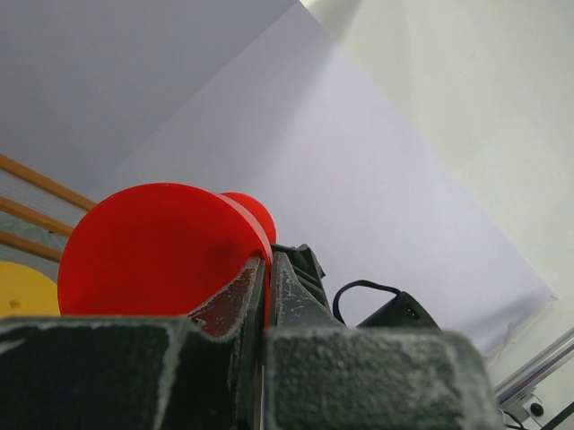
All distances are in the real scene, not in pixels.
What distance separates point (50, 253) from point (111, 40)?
401mm

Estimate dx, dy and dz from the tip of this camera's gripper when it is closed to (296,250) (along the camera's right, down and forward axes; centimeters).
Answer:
(0.8, 1.0, 16.0)

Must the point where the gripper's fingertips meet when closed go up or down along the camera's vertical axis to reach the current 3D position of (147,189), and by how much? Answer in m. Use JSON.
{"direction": "up", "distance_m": 0.030}

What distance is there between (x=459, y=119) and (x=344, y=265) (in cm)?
47.8

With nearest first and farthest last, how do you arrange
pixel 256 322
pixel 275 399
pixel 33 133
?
pixel 275 399 < pixel 256 322 < pixel 33 133

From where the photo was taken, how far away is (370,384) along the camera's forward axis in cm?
3.0

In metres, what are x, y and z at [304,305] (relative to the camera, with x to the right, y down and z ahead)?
(0.005, 0.022, 0.089)

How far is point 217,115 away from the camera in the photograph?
0.910 metres

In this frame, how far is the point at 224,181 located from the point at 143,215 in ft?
2.526

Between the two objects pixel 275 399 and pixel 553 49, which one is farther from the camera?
pixel 553 49

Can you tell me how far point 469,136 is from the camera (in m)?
0.895

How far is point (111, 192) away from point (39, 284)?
29.30 inches

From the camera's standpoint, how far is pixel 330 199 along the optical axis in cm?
87.7

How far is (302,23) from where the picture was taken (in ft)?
2.912

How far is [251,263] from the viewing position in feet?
0.413

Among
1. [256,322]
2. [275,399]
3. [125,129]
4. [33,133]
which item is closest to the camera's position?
[275,399]

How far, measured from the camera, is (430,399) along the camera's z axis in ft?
0.097

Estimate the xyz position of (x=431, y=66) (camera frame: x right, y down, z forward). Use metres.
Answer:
(0.377, -0.390, 0.900)

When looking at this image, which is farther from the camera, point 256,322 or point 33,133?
point 33,133

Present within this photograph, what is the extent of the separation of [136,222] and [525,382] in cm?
88.4

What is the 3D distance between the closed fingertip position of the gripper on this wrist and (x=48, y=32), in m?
0.647

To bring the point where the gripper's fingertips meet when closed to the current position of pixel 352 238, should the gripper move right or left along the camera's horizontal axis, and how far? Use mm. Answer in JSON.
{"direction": "right", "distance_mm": 162}

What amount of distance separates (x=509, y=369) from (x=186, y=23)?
43.44 inches

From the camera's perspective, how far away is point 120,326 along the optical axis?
3.4 cm

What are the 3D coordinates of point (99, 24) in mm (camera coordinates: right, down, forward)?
(-327, -338, 607)

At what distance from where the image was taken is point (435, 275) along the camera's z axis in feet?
2.835

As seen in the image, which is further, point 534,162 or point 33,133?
point 534,162
